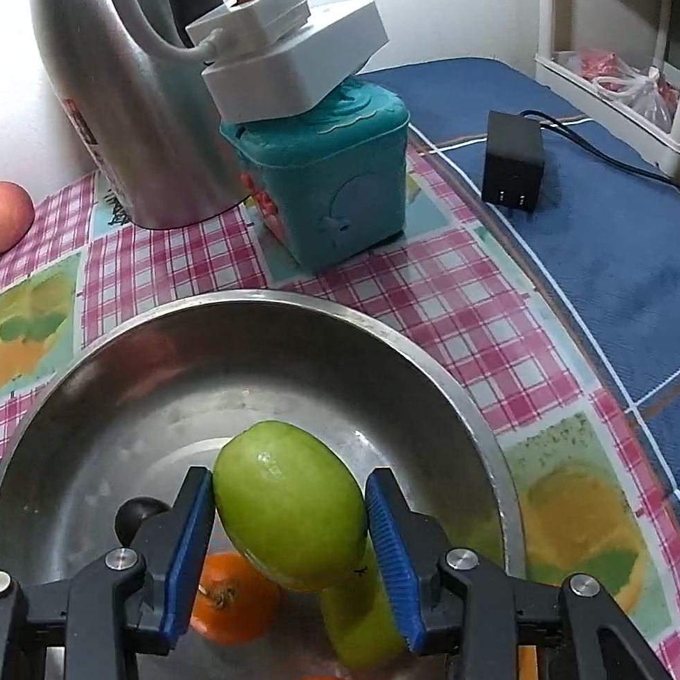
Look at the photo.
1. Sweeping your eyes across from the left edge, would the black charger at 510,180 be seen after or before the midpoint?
After.
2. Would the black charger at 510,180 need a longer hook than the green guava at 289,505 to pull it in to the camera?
Yes.
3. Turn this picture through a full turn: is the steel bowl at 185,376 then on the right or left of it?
Left.
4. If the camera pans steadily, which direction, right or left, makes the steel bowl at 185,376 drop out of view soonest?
Right.
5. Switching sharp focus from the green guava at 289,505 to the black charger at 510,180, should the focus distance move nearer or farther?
Farther.
